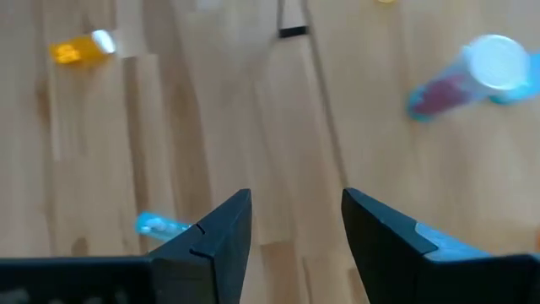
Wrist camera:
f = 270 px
Input: In the wrist view, how should the gripper be shifted to sit in line with the white cap near (498, 58) (inches)? Number only. Use signs: + is right and down.
Output: 3.5, -2.1
Input: How deep is the white cap near (498, 58) relative to the fingertips, in the gripper's pointing direction (inches)? Number only.
Output: 1.2
